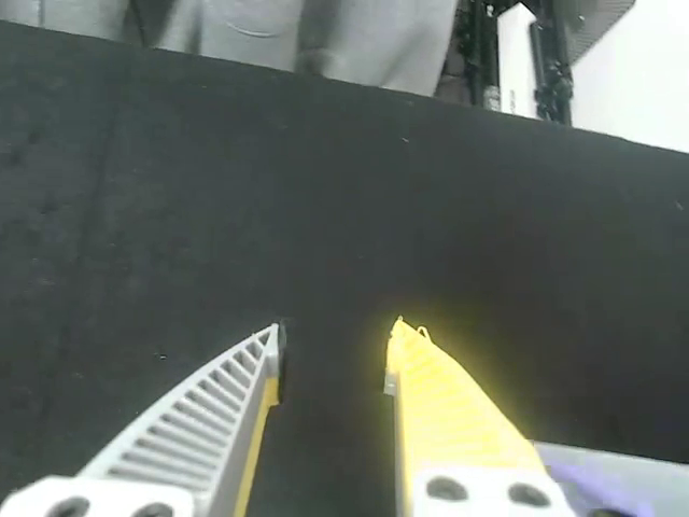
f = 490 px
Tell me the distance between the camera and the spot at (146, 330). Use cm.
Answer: Roughly 29.2 centimeters.
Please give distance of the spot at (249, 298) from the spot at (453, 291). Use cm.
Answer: Roughly 13.7 centimeters.
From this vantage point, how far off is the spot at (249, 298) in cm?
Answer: Roughly 30.7 centimeters.
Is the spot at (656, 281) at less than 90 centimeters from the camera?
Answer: Yes.
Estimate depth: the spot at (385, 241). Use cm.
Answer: Roughly 33.4 centimeters.
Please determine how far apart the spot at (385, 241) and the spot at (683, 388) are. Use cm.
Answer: Roughly 23.2 centimeters.
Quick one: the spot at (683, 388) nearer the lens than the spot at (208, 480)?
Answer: No.
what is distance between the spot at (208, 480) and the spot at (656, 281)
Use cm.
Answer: Roughly 38.2 centimeters.
